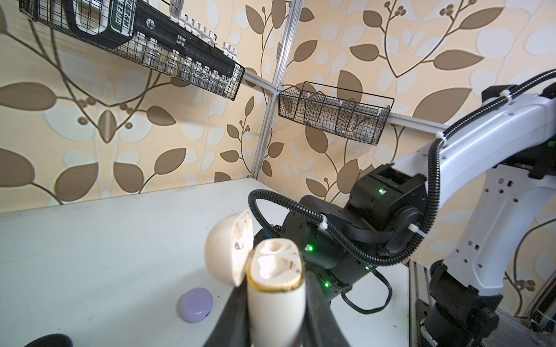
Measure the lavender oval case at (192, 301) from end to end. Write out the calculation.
True span ~ 4.9 cm
Opposite edges: (184, 293), (206, 315)
Span in the image = sqrt((206 - 184)**2 + (315 - 293)**2) = 31 px
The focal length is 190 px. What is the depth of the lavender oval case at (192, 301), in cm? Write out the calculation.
Distance = focal length * true span / span in the image = 190 * 4.9 / 31 = 30.0 cm
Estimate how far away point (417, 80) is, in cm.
62.8
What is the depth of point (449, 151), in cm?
22.4
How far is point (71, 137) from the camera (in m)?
0.44
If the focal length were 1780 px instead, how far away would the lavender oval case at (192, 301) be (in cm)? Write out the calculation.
Distance = focal length * true span / span in the image = 1780 * 4.9 / 31 = 281.4 cm
